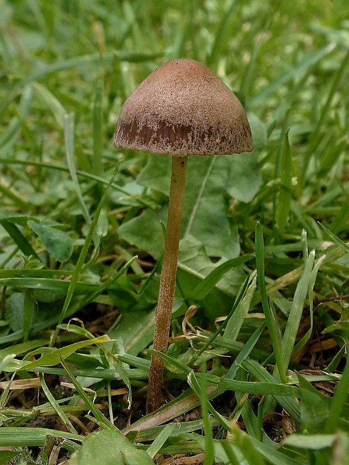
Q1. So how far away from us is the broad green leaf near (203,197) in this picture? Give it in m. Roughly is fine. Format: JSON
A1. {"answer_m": 0.17}

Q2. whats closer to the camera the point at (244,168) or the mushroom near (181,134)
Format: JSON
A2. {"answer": "mushroom near (181,134)"}

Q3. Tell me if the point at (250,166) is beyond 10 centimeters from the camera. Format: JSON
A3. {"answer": true}

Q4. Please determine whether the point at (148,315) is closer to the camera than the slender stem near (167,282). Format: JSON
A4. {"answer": false}

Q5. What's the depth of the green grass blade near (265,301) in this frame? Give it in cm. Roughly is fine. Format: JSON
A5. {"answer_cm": 13}

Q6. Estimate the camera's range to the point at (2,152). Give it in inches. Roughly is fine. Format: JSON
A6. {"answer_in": 8}

